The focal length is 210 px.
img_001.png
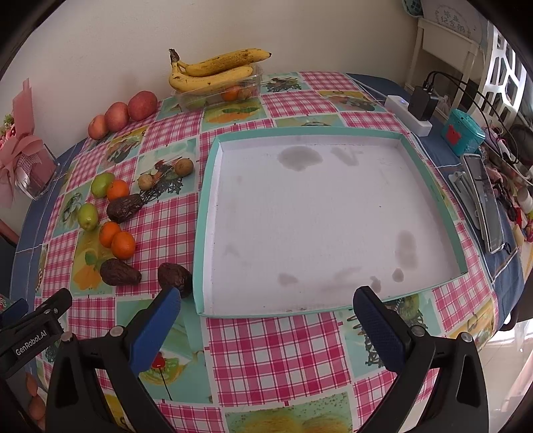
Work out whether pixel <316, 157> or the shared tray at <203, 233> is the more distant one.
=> Pixel <316, 157>, I'd say.
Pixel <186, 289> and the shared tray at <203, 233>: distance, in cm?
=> I'd say 5.8 cm.
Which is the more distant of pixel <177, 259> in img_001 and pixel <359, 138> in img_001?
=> pixel <359, 138> in img_001
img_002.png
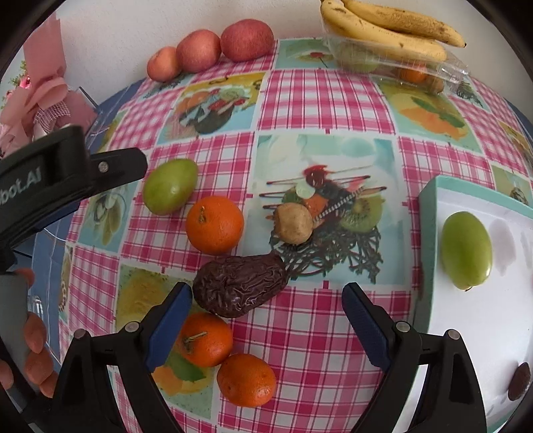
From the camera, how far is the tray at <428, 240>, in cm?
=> The depth is 9.6 cm.
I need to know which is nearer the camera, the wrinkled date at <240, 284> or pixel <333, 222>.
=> That's the wrinkled date at <240, 284>.
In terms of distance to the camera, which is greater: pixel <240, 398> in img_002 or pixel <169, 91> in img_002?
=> Pixel <169, 91> in img_002, it's more distant.
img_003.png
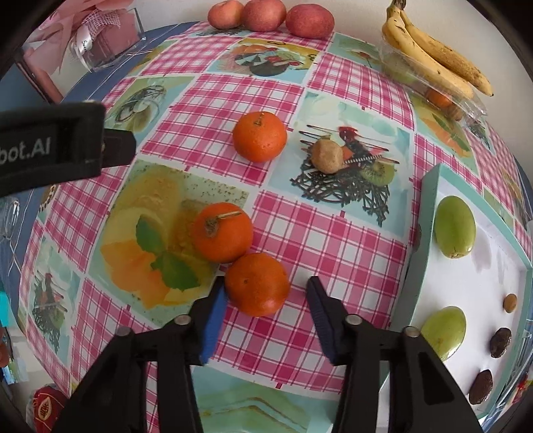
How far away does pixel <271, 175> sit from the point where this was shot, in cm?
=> It's 14.5 cm away.
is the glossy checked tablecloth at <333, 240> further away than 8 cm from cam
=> yes
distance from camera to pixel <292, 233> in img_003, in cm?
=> Its depth is about 13.4 cm.
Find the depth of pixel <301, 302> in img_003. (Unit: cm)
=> About 12.2 cm from the camera.
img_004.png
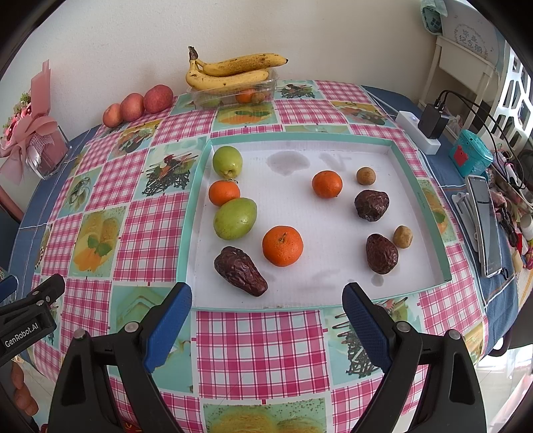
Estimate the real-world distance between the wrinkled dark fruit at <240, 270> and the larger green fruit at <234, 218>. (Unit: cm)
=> It comes to 5.1 cm.
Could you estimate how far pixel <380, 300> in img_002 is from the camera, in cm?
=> Roughly 10.9 cm.
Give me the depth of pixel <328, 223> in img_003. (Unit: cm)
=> I'd say 13.5 cm.
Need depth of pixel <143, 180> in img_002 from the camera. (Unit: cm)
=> 18.3 cm from the camera.
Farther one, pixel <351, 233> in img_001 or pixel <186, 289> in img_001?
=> Pixel <351, 233> in img_001, I'd say.
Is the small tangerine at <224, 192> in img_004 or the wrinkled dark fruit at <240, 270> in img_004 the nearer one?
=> The wrinkled dark fruit is closest.
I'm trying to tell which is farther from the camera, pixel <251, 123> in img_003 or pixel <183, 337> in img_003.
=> Pixel <251, 123> in img_003 is more distant.
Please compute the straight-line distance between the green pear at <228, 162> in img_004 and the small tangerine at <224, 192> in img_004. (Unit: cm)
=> Somewhere around 4.6 cm.
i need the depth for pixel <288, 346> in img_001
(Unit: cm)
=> Somewhere near 16.1 cm.
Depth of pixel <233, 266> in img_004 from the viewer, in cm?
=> Estimated at 17.4 cm.
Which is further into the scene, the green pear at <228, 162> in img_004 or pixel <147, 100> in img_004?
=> Pixel <147, 100> in img_004 is the farther one.
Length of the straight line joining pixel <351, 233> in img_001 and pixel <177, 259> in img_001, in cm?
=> It comes to 18.9 cm.
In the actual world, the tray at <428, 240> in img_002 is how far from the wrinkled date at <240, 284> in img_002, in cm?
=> Approximately 11.6 cm.
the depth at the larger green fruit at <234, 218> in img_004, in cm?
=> The camera is 19.6 cm from the larger green fruit at <234, 218> in img_004.
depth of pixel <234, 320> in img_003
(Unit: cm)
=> 12.0 cm from the camera.
